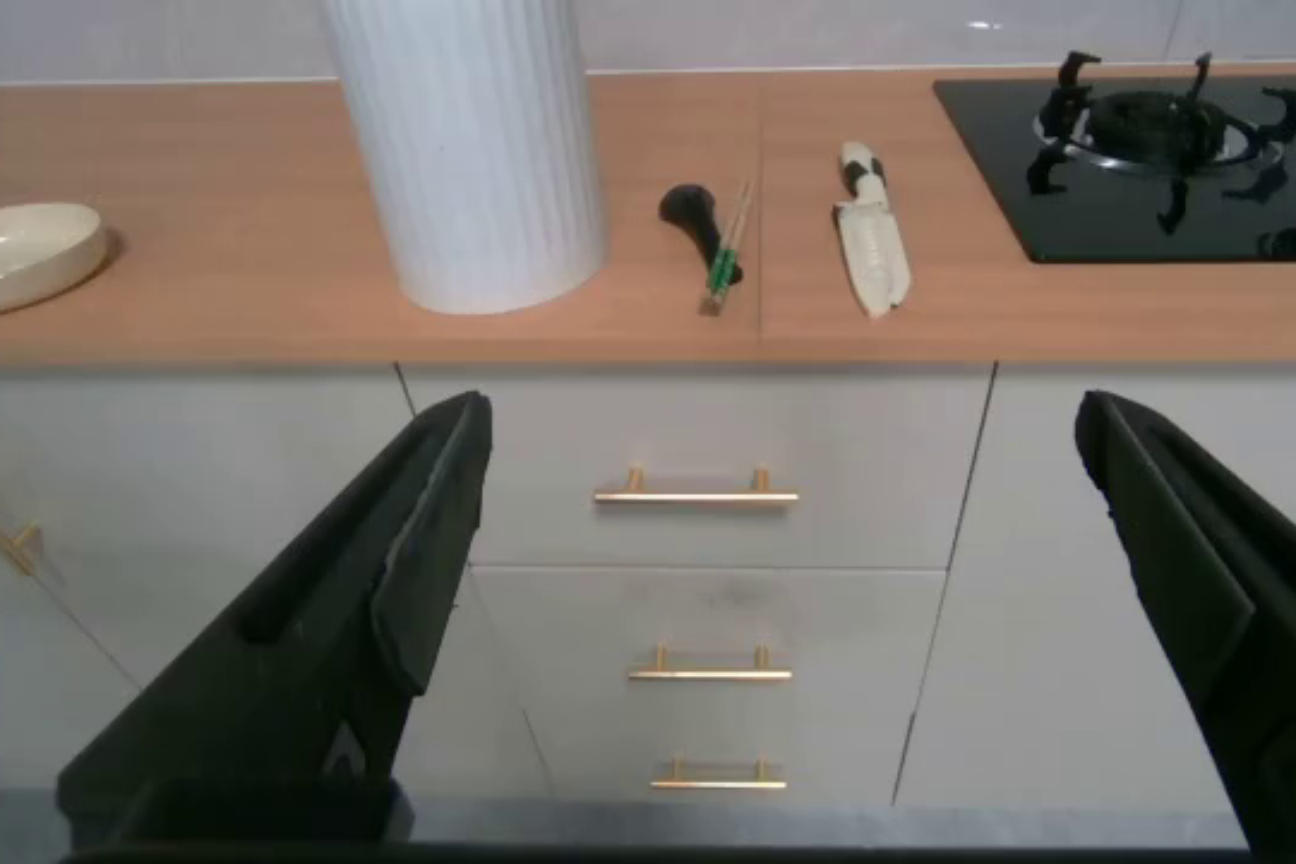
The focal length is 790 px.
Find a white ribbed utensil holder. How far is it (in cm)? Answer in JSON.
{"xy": [474, 145], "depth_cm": 43.3}
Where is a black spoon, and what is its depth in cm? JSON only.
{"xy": [687, 212], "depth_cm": 57.1}
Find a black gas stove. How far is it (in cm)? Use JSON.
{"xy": [1215, 157], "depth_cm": 64.6}
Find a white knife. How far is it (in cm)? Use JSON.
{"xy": [874, 226], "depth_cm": 55.7}
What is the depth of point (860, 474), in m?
0.558
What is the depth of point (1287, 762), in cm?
7.8
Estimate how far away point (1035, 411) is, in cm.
51.2
